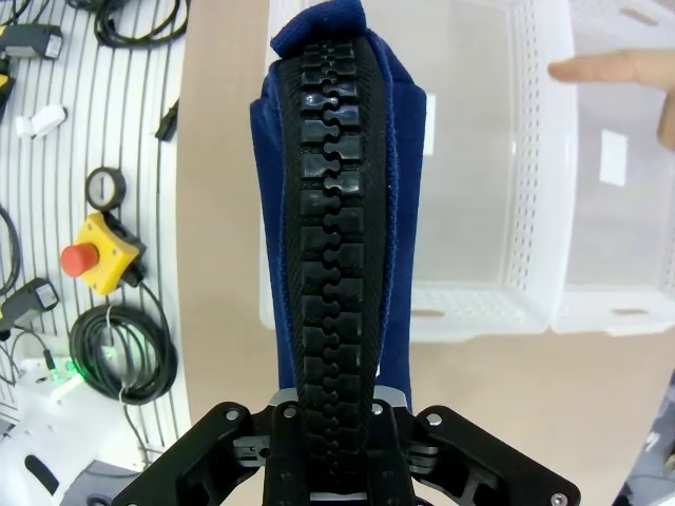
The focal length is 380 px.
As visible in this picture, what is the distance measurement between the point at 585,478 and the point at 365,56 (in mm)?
567

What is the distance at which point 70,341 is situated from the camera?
45.1cm

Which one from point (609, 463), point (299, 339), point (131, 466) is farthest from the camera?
point (131, 466)

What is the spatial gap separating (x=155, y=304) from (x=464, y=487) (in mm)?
481

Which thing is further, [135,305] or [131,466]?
[131,466]

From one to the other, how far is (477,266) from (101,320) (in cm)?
47.6

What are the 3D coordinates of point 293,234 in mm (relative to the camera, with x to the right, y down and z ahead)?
(-8, -5, 72)

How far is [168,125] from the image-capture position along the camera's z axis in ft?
1.368

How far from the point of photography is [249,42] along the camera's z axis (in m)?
0.287

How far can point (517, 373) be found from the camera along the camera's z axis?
1.138 ft

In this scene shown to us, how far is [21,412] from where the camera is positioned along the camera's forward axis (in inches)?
14.46

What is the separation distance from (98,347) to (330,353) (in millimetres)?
536

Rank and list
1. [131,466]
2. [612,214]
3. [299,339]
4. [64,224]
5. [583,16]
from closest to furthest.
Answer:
[299,339] → [583,16] → [612,214] → [64,224] → [131,466]

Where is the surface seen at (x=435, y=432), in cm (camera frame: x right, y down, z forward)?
(2.7, 4.8, 9.7)

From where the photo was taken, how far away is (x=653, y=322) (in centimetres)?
25.7

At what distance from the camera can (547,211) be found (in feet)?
0.850

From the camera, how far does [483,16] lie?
0.275 meters

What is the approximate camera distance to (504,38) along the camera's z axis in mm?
280

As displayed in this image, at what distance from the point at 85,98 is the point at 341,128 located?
0.537 meters

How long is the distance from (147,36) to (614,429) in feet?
2.602

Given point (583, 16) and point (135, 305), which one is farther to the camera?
point (135, 305)

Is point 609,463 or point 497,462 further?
point 609,463

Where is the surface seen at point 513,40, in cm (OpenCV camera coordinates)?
(15.6, -19.6, 27.7)
